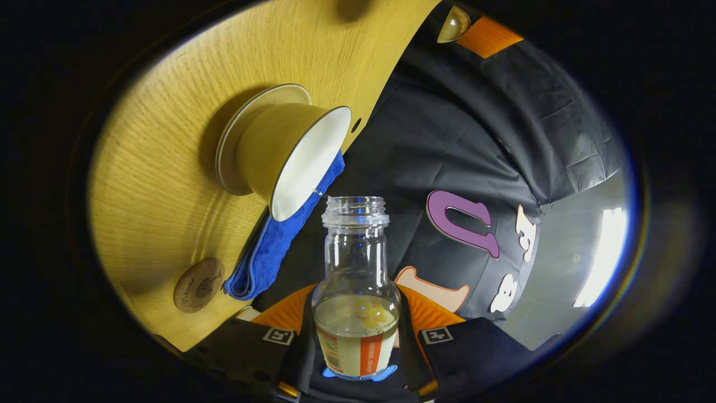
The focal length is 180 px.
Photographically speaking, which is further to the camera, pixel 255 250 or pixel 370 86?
pixel 370 86

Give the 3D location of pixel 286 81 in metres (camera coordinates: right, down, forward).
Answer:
(-0.070, -0.134, 0.120)

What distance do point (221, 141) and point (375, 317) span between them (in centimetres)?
15.2

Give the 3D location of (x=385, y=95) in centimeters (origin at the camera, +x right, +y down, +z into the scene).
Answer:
(10.6, -51.8, 60.6)

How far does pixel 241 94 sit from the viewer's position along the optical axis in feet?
0.278

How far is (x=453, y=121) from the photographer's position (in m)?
0.621

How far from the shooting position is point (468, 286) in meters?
0.535

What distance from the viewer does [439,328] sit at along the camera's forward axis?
64 millimetres

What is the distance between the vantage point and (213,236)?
0.161 meters

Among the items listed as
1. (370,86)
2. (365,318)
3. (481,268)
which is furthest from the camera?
(481,268)

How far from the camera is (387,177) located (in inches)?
23.55

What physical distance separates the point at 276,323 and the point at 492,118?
1.078 metres

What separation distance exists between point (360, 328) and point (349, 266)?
46mm

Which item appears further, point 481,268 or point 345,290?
point 481,268

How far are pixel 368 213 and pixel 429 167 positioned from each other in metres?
0.586

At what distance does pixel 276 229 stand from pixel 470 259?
2.179 feet

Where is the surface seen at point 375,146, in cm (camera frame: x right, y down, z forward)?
(5.5, -24.0, 60.5)

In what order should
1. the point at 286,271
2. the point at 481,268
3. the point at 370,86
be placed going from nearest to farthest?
the point at 370,86
the point at 286,271
the point at 481,268

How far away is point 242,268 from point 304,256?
0.252m

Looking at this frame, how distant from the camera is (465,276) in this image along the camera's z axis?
1.781 feet

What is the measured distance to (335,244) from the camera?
103 mm

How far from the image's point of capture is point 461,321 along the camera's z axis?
0.070 metres

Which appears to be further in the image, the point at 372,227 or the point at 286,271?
the point at 286,271
